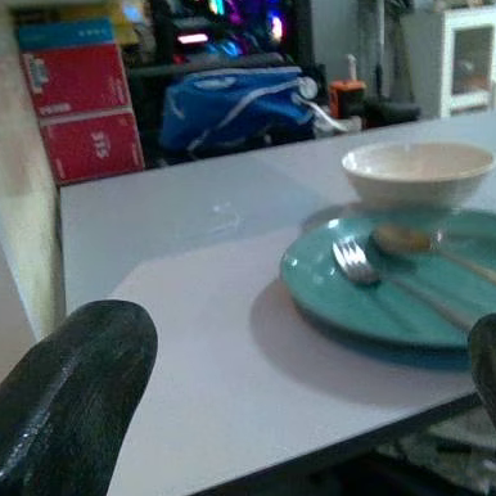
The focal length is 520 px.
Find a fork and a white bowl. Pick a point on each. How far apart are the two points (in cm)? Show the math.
Fork: pixel (350, 257), depth ≈ 42.2 cm
White bowl: pixel (443, 184), depth ≈ 45.2 cm
Difference in the image plane ≈ 10.7 cm
Depth difference = 45.2 − 42.2 = 3.0 cm
Total distance = √(difference in the image plane² + depth difference²) = √(10.7² + 3.0²) = 11.1 cm
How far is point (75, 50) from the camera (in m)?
0.78
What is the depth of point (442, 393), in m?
0.30
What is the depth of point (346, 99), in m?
0.99
